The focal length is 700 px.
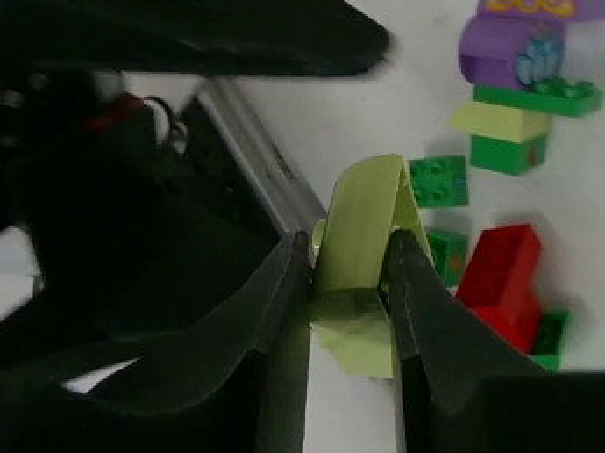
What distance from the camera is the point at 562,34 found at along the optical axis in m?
0.367

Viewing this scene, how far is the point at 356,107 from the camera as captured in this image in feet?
1.589

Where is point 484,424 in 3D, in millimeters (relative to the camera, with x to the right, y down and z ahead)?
(9, 9, 33)

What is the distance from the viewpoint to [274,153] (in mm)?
548

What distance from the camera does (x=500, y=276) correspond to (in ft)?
1.208

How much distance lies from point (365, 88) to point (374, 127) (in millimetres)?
28

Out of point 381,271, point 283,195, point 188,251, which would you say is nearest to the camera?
point 381,271

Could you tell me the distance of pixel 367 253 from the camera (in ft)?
0.420

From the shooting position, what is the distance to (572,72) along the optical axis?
1.215 feet

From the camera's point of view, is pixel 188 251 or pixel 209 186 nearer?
pixel 188 251

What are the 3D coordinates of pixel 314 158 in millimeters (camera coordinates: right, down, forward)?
(10, -51, 518)

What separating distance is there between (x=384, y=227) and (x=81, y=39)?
6.8cm

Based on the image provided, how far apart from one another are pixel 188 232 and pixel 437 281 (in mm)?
136

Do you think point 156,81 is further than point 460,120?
Yes

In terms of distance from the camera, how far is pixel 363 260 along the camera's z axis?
12.7cm

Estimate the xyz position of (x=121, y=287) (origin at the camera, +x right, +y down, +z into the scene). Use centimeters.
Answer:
(-5.4, 1.8, 21.8)

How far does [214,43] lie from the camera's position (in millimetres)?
136

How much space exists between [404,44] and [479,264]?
160mm

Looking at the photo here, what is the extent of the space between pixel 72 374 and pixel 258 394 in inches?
6.11

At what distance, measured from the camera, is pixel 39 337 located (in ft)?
0.678

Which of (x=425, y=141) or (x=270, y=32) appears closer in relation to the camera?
(x=270, y=32)

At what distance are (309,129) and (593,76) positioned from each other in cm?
22.0

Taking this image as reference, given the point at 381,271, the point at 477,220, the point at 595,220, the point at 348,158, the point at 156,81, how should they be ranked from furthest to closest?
the point at 156,81 → the point at 348,158 → the point at 477,220 → the point at 595,220 → the point at 381,271
